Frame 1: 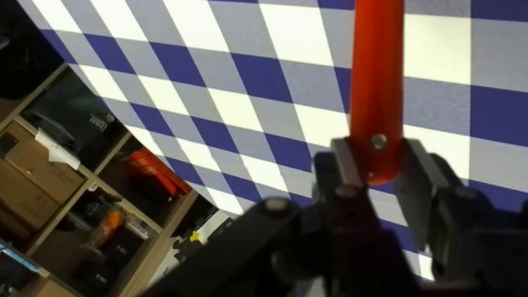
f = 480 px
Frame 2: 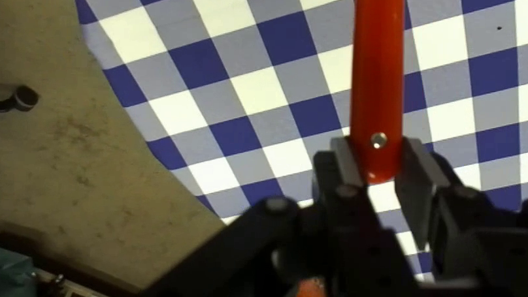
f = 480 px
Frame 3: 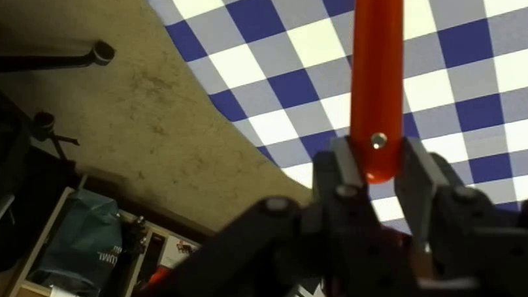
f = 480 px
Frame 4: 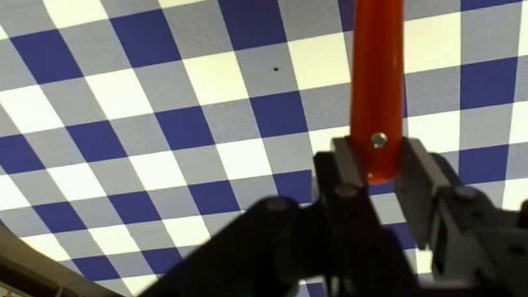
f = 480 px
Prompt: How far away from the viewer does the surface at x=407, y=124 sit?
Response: About 38.4 centimetres.

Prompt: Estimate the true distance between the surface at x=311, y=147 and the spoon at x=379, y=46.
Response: About 26.1 centimetres.

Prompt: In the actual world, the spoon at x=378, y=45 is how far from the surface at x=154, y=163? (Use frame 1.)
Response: About 186.6 centimetres.

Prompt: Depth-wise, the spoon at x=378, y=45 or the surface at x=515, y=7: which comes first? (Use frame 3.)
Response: The spoon at x=378, y=45.

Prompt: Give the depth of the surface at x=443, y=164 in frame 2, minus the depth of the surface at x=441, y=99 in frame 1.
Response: -12.6 centimetres.

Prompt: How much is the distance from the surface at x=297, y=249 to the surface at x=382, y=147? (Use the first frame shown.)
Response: About 5.4 centimetres.

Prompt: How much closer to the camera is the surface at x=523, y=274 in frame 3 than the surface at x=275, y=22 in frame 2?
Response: 30.1 centimetres.

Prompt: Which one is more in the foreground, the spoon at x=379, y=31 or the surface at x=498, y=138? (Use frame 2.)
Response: The spoon at x=379, y=31.

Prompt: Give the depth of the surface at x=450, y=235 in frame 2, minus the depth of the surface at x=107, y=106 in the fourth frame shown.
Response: -28.3 centimetres.

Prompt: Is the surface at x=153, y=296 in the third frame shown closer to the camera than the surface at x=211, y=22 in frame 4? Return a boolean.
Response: True

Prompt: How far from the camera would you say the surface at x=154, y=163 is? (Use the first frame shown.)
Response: About 195.4 centimetres.

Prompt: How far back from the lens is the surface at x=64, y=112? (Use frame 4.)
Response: About 40.7 centimetres.

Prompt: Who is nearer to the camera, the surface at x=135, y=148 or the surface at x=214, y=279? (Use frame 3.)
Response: The surface at x=214, y=279.

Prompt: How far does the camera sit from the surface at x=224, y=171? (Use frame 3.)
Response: About 182.7 centimetres.

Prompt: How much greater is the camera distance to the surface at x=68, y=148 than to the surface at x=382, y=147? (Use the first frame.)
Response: About 164.6 centimetres.

